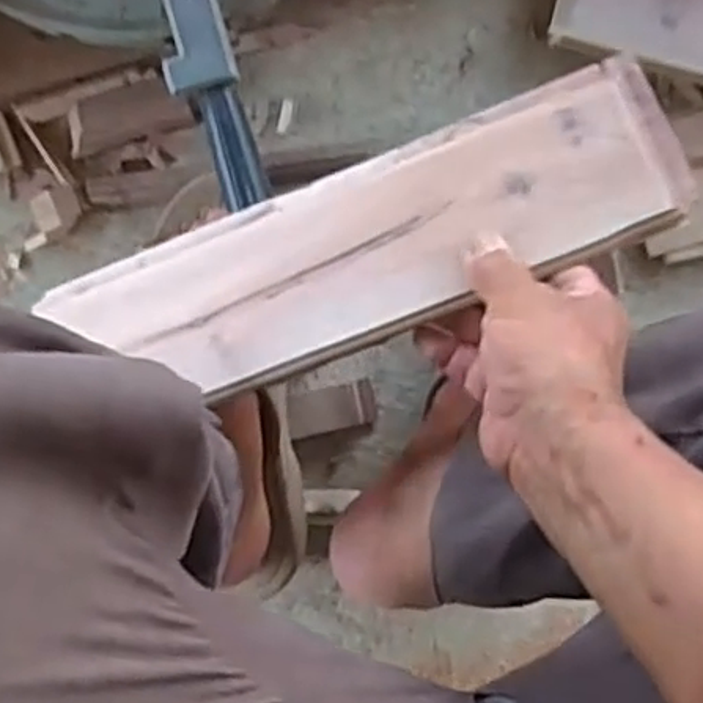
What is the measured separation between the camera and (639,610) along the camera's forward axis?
14.05 inches

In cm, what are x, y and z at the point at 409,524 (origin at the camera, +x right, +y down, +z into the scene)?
(3.3, 9.6, 53.1)

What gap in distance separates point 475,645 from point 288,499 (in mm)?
174

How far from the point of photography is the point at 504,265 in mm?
456

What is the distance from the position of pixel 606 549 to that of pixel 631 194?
193 mm

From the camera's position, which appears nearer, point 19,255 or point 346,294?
point 346,294

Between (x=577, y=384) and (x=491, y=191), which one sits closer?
(x=577, y=384)

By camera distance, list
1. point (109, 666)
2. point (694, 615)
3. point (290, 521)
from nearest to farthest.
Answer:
point (109, 666)
point (694, 615)
point (290, 521)

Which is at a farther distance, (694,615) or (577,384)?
(577,384)

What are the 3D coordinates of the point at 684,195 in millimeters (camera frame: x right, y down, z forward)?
(170, -79, 471)

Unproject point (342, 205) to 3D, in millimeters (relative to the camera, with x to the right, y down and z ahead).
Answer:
(-5, -80, 508)

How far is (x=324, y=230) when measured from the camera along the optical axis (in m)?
0.51

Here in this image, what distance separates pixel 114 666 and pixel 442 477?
32.2 centimetres

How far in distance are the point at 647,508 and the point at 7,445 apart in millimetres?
247

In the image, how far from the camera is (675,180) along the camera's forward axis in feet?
1.55

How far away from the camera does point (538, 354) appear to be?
40.5 cm

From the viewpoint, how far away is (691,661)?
1.098 feet

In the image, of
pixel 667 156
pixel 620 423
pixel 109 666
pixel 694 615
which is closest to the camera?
pixel 109 666

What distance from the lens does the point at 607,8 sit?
58.4 cm

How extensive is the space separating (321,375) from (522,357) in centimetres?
26.4

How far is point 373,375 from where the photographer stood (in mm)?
651

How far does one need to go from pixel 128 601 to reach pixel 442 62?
19.00 inches

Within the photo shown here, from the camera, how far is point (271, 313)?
0.51 metres
